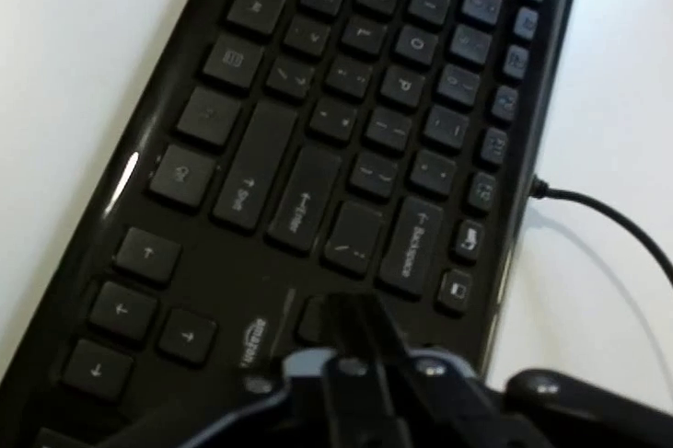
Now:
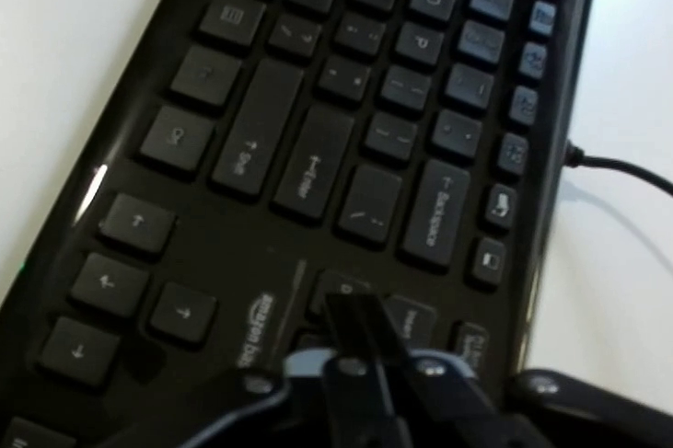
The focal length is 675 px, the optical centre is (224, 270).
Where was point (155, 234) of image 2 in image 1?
[163, 264]
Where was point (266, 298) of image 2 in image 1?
[260, 322]
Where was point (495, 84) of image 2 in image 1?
[469, 125]
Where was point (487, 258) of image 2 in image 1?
[455, 287]
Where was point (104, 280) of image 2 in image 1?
[119, 307]
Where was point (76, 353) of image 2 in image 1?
[95, 372]
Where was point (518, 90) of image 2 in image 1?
[490, 131]
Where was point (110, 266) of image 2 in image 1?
[123, 294]
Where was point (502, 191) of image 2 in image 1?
[471, 226]
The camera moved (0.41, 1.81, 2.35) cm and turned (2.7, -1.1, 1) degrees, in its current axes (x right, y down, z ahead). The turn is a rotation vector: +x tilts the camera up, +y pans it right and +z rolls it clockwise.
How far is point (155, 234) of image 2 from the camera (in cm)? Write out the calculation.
Match in image 1: (163, 264)
Lens distortion: small
Corrected for the turn = (163, 264) rotated by (-2.7, 1.1, -1) degrees = (176, 297)
Parallax in y = 297 - 234 = 63 px
Pixels from centre = 297 - 270 = 27 px
Depth = (focal length * move down - pixels from centre * move ahead) / parallax = (675 * 1.81 - 27 * 2.35) / 63 = (1221.75 - 63.45) / 63 = 1158.3 / 63 = 18.4 cm
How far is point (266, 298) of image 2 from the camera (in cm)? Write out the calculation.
Match in image 1: (260, 322)
Lens distortion: small
Corrected for the turn = (260, 322) rotated by (-2.7, 1.1, -1) degrees = (274, 353)
Parallax in y = 353 - 298 = 55 px
Pixels from centre = 353 - 270 = 83 px
Depth = (focal length * move down - pixels from centre * move ahead) / parallax = (675 * 1.81 - 83 * 2.35) / 55 = (1221.75 - 195.05) / 55 = 1026.7 / 55 = 18.7 cm
